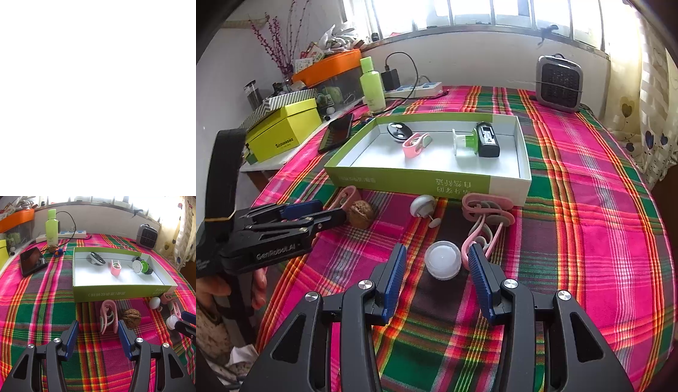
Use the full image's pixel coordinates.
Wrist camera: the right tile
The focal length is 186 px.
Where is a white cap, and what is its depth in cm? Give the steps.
Location: (443, 261)
Edge pixels: (442, 240), (442, 280)
Span in pixels = 280 - 240 = 40 px
Physical span ≈ 3.0 cm
Distance = focal length * physical span / span in pixels = 186 * 3.0 / 40 = 13.9 cm
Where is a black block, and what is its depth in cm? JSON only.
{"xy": [487, 140], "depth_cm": 21.9}
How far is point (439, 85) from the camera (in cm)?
45.5
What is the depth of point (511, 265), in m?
0.136
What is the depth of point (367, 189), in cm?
21.6
